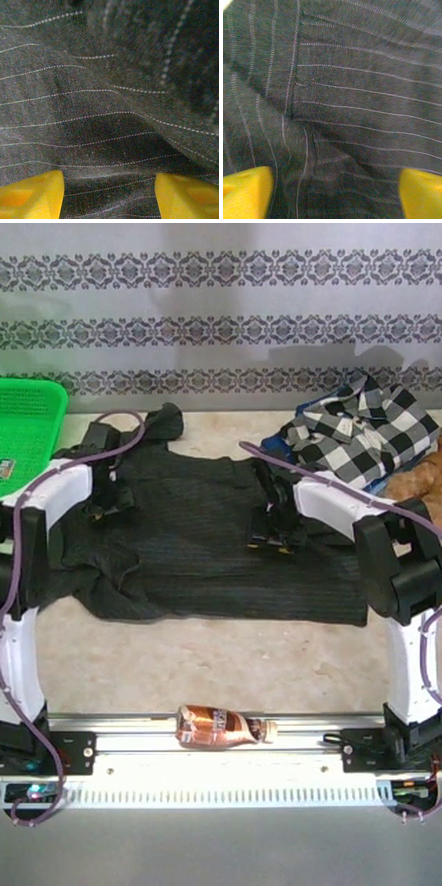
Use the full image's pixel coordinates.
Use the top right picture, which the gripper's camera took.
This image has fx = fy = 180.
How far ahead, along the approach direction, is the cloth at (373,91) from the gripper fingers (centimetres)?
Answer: 4.1
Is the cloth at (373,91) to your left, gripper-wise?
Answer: No.
